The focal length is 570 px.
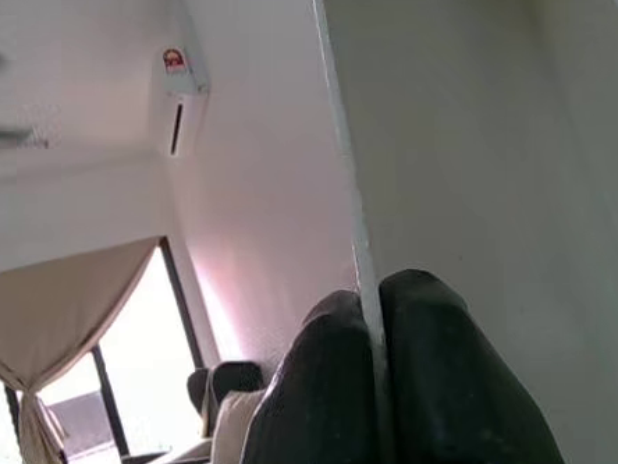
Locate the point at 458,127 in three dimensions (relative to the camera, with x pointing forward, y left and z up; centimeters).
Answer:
(17.3, -4.6, 3.2)

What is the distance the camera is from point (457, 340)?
0.07 m

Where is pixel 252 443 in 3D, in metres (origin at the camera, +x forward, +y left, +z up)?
(0.065, 0.007, -0.025)

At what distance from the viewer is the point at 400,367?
0.07 m

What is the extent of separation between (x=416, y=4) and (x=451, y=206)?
72 millimetres

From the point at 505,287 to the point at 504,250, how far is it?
0.46 inches

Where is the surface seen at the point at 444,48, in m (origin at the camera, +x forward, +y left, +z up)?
(0.182, -0.044, 0.059)

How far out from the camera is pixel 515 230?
162 millimetres

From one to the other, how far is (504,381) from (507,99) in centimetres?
13.4

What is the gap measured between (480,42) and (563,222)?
0.07 m

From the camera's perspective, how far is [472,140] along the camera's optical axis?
172 millimetres

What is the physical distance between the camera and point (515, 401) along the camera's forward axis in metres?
0.06

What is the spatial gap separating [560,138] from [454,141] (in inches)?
1.32

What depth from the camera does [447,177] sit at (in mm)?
166

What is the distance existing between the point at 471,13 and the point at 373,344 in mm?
152

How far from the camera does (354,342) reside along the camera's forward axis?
0.226 feet

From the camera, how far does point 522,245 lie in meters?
0.16

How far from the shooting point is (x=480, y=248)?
0.516ft
